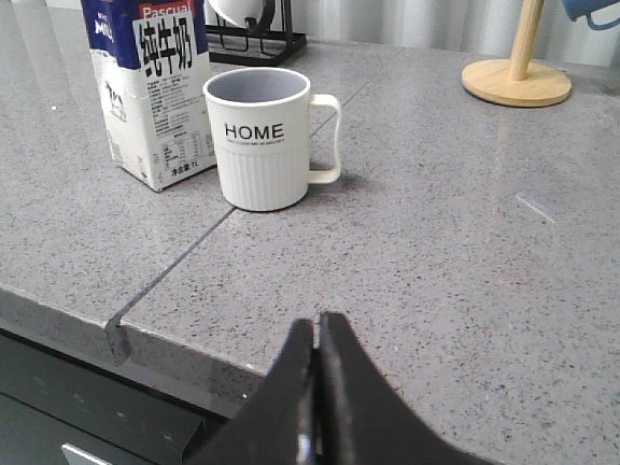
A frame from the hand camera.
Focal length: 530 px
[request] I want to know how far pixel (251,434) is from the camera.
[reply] About 7.2 cm.
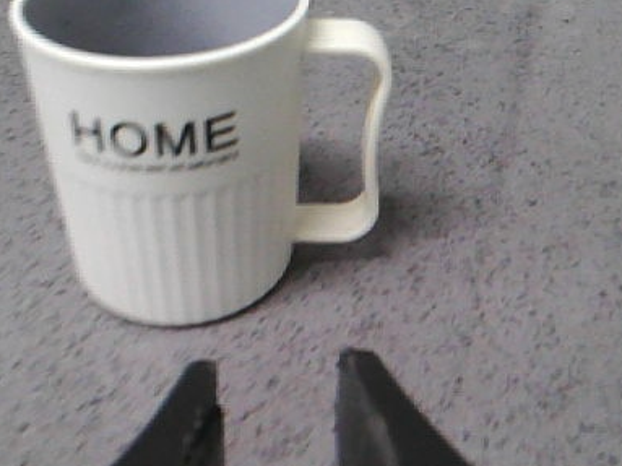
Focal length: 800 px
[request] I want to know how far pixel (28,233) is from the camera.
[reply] About 29.0 cm.
